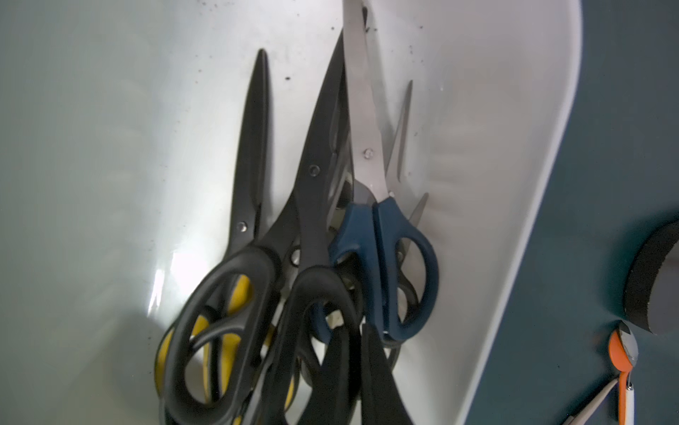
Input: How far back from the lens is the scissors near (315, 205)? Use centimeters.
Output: 10.5
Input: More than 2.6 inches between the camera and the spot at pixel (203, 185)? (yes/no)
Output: Yes.
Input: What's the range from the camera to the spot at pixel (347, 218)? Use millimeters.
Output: 109
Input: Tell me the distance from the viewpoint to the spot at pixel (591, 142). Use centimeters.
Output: 21.1
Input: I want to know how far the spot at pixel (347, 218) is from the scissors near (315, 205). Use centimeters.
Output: 1.6
